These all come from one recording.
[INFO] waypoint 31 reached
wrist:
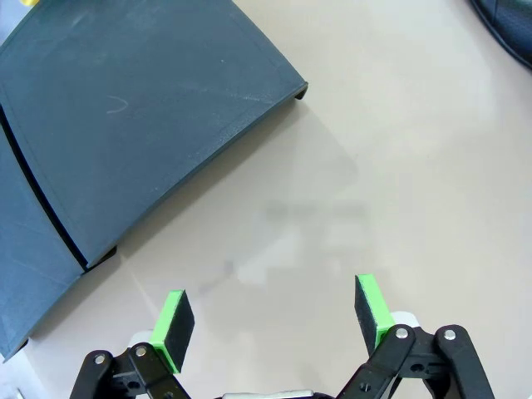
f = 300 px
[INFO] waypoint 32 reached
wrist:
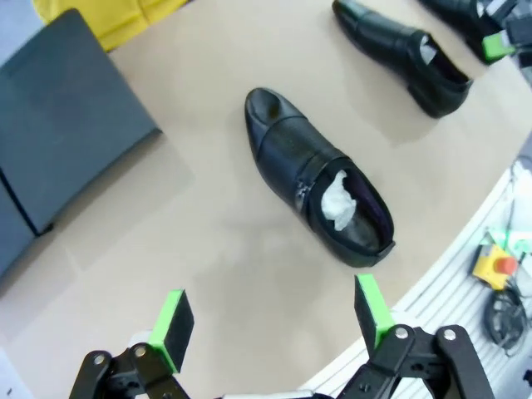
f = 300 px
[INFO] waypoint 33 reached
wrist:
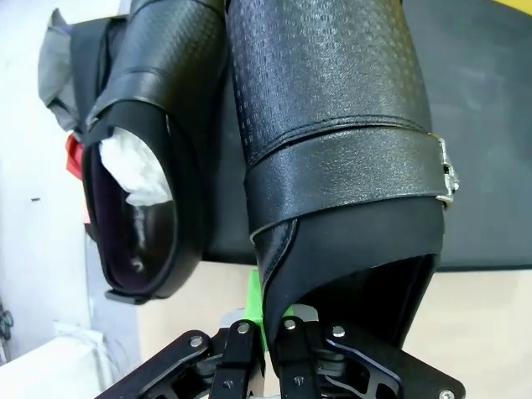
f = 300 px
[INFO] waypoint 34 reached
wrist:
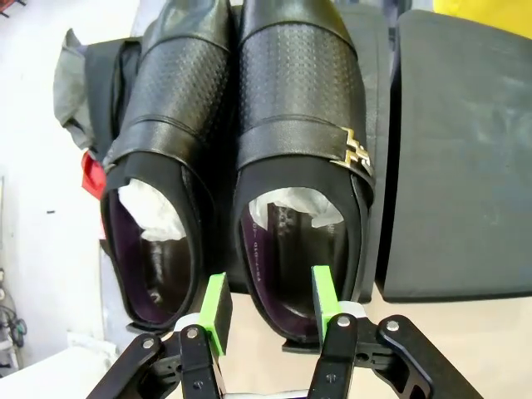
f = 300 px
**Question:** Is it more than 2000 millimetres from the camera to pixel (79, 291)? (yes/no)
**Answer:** no

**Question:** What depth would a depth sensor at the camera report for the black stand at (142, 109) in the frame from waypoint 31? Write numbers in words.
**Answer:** one hundred ninety-six millimetres

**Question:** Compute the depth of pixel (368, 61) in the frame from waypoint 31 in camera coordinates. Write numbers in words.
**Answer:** two hundred forty-eight millimetres

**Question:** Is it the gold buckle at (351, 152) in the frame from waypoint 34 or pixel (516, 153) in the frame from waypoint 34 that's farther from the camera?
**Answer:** pixel (516, 153) in the frame from waypoint 34

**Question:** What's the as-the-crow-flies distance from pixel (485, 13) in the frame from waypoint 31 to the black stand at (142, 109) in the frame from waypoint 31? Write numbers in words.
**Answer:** three hundred fifty-five millimetres

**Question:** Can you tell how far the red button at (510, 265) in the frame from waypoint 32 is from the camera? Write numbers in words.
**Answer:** four hundred fifty-two millimetres

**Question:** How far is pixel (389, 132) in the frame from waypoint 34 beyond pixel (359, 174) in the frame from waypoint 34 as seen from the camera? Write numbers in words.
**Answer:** seventy-three millimetres

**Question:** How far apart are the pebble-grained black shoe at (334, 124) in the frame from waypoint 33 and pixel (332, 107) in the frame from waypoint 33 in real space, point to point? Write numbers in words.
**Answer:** six millimetres

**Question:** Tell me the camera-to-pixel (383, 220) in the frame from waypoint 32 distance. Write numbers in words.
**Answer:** three hundred twenty-five millimetres

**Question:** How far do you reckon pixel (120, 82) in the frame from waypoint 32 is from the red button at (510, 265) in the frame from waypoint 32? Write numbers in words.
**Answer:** seven hundred thirty-three millimetres

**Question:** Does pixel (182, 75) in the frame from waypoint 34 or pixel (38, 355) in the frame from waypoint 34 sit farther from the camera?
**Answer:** pixel (38, 355) in the frame from waypoint 34

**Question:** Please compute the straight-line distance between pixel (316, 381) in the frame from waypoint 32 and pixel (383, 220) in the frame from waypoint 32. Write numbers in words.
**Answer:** three hundred sixty-four millimetres

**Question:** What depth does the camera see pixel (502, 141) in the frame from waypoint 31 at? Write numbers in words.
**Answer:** two hundred twenty millimetres

